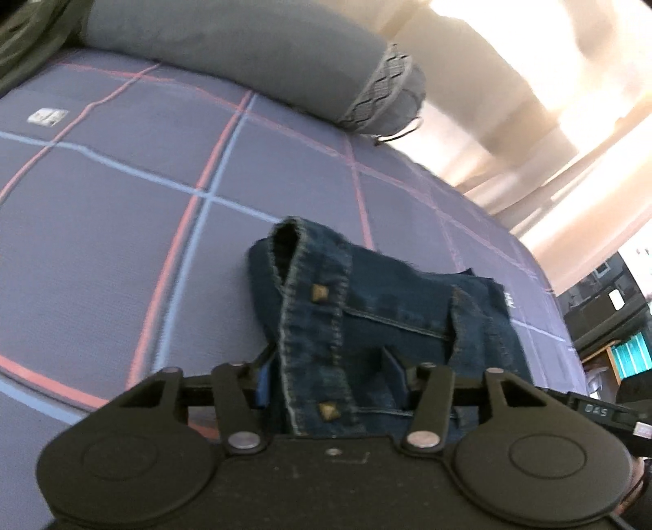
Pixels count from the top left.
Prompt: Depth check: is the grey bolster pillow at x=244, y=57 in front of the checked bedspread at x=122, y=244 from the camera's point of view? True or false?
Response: False

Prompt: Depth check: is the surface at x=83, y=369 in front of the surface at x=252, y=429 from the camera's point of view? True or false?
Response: False

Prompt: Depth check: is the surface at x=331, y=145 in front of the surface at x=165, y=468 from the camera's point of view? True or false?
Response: False

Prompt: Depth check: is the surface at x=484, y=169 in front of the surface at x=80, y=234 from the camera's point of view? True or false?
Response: False

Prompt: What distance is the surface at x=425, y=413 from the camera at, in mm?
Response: 69 millimeters

